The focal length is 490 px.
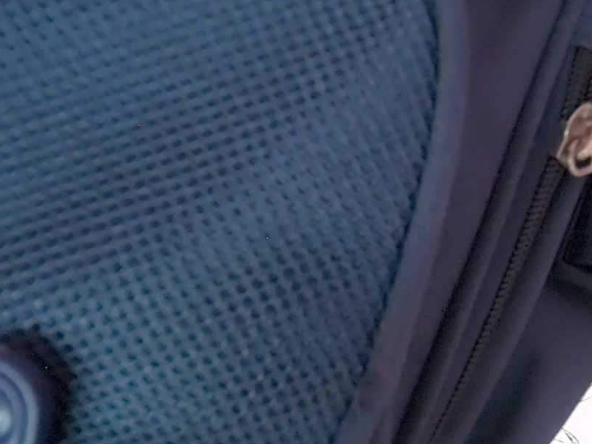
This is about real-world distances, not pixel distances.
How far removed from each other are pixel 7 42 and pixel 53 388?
0.042 meters

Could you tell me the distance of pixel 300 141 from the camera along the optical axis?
0.069 metres

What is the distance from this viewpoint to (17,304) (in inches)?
2.73

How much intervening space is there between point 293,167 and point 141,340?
0.029 meters

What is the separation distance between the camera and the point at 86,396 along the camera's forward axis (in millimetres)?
70

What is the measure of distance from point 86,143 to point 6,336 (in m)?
0.025

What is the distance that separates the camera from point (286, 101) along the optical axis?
0.069 meters

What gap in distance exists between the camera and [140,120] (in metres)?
0.071

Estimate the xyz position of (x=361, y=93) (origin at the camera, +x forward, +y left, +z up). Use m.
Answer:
(0.068, -0.009, 0.016)

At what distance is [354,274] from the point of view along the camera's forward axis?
0.070 m

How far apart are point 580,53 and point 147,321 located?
8.8 centimetres

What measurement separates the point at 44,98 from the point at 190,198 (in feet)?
0.071

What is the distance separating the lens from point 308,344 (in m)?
0.071

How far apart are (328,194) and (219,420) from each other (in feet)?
0.110

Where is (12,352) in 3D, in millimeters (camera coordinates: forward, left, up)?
(67, 33, -15)

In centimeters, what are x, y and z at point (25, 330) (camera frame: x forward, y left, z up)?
(6.9, 3.3, -1.3)

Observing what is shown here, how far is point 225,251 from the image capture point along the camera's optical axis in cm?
6.9

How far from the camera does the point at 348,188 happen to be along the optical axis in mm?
69
